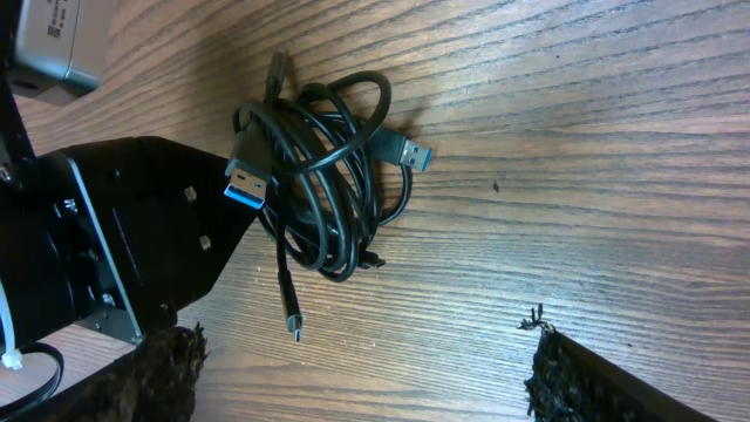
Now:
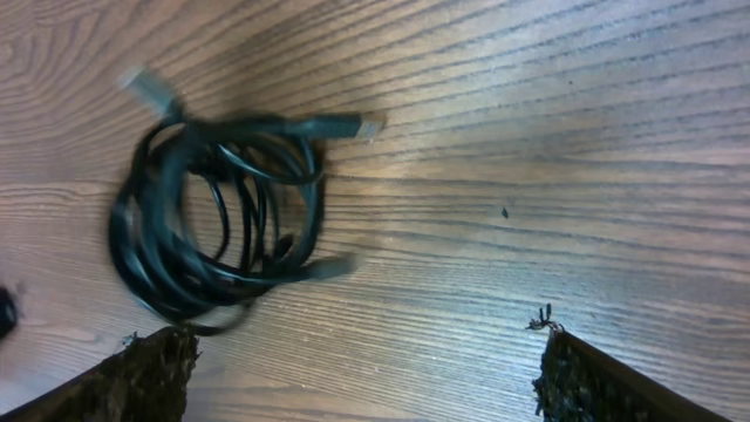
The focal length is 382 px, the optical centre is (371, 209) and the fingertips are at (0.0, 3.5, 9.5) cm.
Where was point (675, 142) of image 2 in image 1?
[658, 112]
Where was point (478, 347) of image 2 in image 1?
[472, 319]
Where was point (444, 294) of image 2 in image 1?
[438, 268]
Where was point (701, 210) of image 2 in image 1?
[682, 178]
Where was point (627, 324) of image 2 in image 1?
[613, 290]
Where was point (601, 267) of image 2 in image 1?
[589, 237]
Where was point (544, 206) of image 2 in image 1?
[533, 179]
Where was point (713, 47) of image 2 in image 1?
[694, 18]
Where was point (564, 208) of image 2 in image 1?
[552, 180]
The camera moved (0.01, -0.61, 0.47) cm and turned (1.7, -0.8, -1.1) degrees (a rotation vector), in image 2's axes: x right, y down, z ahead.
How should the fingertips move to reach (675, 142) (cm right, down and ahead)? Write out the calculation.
Same point in image 1: (658, 112)
Lens distortion: small
Corrected for the turn = (658, 112) rotated by (-1.7, 0.8, 1.1) degrees = (666, 129)
Shift in y = 129 - 142 = -13 px
Pixels from centre = 129 - 209 = -80 px
Depth = (focal length · move down - pixels from centre · move ahead) / shift = (382 · (-0.61) - (-80) · 0.47) / (-13) = (-233.02 - (-37.6)) / (-13) = -195.42 / (-13) = 15.0 cm
Right of the camera ≈ 12.1 cm
Down from the camera ≈ -2.7 cm
Offset = (right, down, depth) - fingertips = (12.1, -2.7, 15.0) - (0.0, 3.5, 9.5) = (12.1, -6.2, 5.5) cm
Between the fingers? no
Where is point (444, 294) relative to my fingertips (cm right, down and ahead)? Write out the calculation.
Same point in image 1: (438, 268)
Lens distortion: small
Corrected for the turn = (438, 268) rotated by (-1.7, 0.8, 1.1) degrees = (443, 281)
Shift in y = 281 - 294 = -13 px
Pixels from centre = 281 - 209 = 72 px
Depth = (focal length · move down - pixels from centre · move ahead) / shift = (382 · (-0.61) - 72 · 0.47) / (-13) = (-233.02 - 33.84) / (-13) = -266.86 / (-13) = 20.5 cm
Right of the camera = (x - centre x) · depth / focal length = (444 - 371) · 20.5 / 382 = 3.9 cm
Down from the camera = (y - centre y) · depth / focal length = (294 - 209) · 20.5 / 382 = 4.6 cm
Offset = (right, down, depth) - fingertips = (3.9, 4.6, 20.5) - (0.0, 3.5, 9.5) = (3.9, 1.1, 11.0) cm
Between the fingers? no
